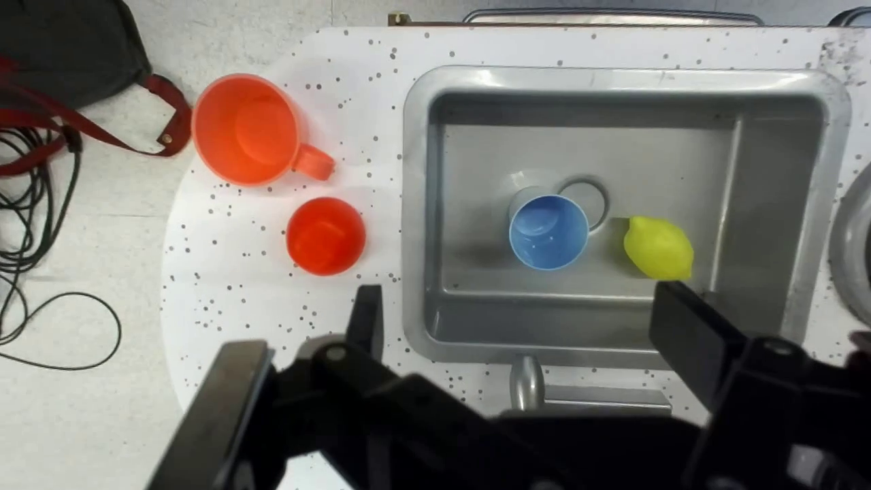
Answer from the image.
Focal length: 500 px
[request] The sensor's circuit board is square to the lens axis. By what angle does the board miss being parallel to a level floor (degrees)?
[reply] 14
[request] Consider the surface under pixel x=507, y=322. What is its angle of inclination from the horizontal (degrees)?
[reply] 79
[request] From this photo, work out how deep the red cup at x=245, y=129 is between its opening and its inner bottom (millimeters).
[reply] 39
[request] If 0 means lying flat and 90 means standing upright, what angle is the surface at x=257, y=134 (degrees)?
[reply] 1
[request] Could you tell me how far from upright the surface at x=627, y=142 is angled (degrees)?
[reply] 89
